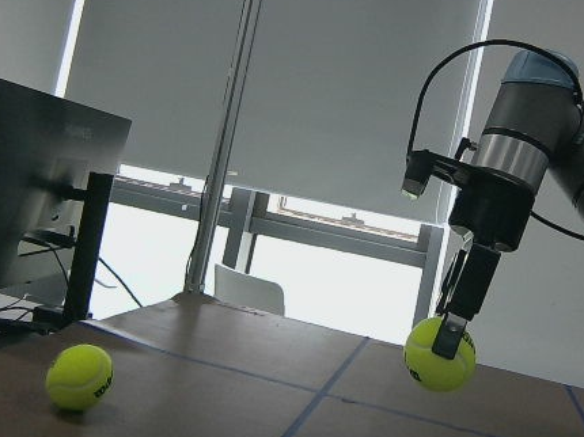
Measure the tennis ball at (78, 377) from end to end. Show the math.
Real size ≈ 6.7 cm
Opposite edges: (78, 345), (78, 410)
Size in the image = 410 - 345 = 65 px
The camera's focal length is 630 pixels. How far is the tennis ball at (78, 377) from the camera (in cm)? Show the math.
Depth = focal length * real size / size in the image = 630 * 6.7 / 65 = 64.9 cm
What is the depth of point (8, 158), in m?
0.927
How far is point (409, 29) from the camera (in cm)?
259.3
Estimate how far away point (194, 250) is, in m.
1.331
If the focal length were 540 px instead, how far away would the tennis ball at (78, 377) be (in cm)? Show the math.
Depth = focal length * real size / size in the image = 540 * 6.7 / 65 = 55.7 cm
